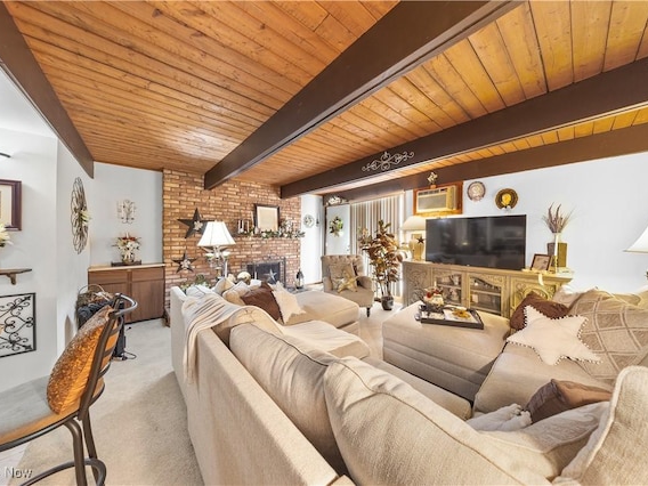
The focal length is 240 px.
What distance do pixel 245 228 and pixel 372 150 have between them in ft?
9.73

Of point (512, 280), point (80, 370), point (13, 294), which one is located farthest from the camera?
point (512, 280)

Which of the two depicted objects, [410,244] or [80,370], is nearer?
[80,370]

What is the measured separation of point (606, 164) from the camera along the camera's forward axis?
267 centimetres

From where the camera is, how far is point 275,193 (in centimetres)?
536

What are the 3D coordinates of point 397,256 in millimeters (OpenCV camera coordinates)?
(1274, 225, 4118)

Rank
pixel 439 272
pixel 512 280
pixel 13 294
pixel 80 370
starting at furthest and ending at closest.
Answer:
pixel 439 272, pixel 512 280, pixel 13 294, pixel 80 370

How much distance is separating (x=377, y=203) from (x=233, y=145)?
3.25 m

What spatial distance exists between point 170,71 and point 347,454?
2222mm

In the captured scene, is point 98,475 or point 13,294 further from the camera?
point 13,294

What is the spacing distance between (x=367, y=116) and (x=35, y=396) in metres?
2.78

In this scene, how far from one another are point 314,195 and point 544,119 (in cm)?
480

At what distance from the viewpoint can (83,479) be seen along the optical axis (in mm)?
1158

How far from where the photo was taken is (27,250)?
2.09m

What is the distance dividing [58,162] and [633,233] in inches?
229

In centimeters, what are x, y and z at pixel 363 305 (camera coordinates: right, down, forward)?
(65, 100, 392)

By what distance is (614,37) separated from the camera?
1.27m

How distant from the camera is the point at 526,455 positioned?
0.50 m

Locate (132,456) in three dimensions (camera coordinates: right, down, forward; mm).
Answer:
(-1129, 1272, 1498)

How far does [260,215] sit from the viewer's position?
202 inches

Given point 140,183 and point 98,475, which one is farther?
point 140,183

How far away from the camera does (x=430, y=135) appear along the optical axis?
8.37 ft

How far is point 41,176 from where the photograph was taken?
7.07 feet
